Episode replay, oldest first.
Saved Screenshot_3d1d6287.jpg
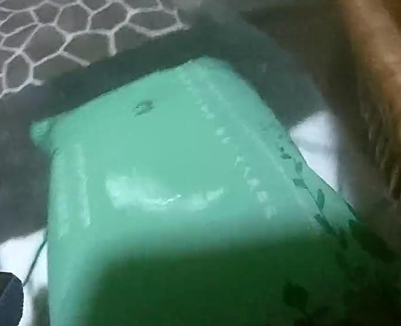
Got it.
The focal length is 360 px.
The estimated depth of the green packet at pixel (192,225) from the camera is 10cm.
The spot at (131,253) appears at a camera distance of 10cm.
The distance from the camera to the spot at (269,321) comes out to 9cm.
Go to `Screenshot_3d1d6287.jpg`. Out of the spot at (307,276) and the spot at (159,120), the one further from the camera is the spot at (159,120).
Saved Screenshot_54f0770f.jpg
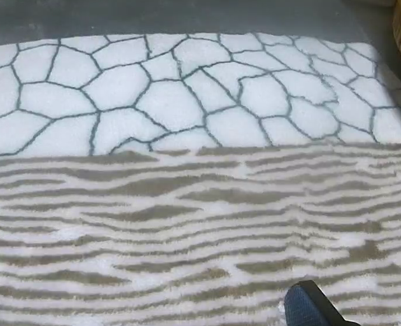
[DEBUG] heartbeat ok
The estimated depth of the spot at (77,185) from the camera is 13cm.
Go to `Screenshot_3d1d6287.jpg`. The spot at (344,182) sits 16cm from the camera.
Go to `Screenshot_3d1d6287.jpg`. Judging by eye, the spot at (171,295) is 9cm from the camera.
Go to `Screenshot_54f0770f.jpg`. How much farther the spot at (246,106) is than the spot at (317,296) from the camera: 7cm.
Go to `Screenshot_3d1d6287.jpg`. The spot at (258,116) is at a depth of 13cm.
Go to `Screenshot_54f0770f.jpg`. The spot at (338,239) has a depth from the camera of 13cm.
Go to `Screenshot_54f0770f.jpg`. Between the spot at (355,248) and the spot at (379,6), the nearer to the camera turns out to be the spot at (355,248).
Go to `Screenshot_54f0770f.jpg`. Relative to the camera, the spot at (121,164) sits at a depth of 14cm.
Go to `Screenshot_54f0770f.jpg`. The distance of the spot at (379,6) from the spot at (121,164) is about 30cm.
